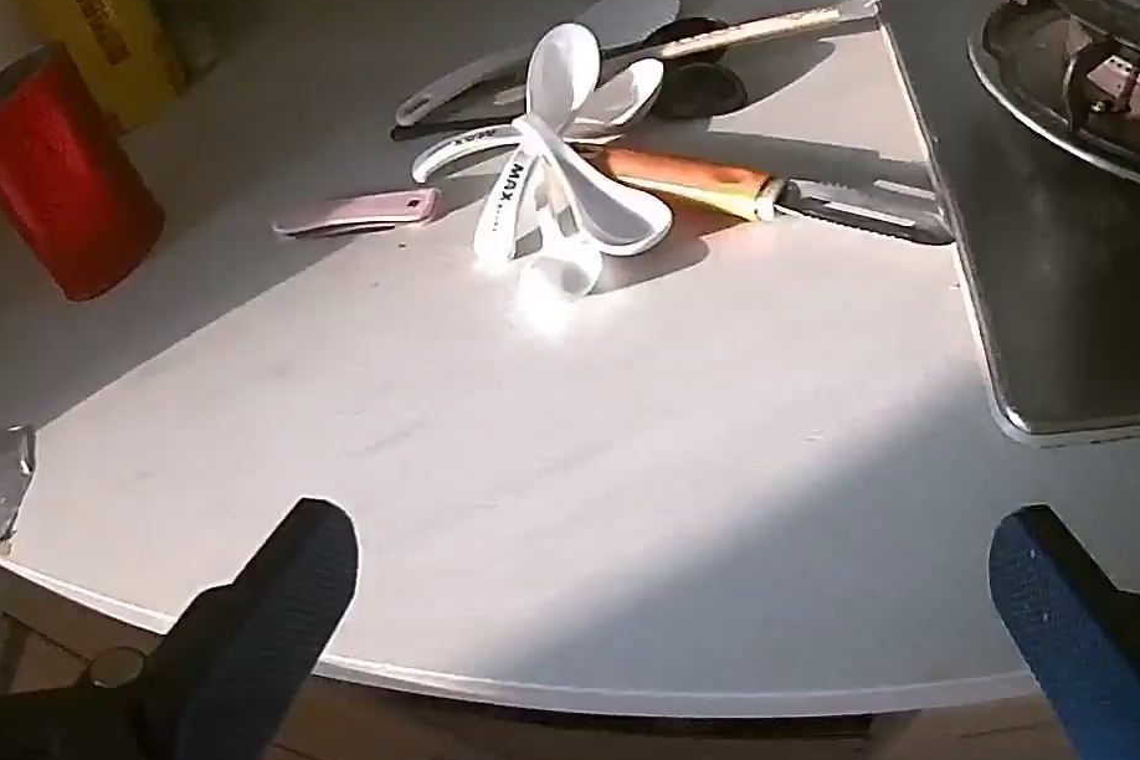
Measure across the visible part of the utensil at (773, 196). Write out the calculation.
True span ~ 15.5 cm
Edge pixels: (605, 172), (945, 222)
Span in the image = sqrt((945 - 605)**2 + (222 - 172)**2) = 344 px
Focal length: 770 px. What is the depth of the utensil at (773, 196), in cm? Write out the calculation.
Distance = focal length * true span / span in the image = 770 * 15.5 / 344 = 34.7 cm
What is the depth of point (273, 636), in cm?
7.5
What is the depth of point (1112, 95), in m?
0.337
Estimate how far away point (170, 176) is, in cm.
43.5
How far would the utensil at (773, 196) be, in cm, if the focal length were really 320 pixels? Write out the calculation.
Distance = focal length * true span / span in the image = 320 * 15.5 / 344 = 14.4 cm
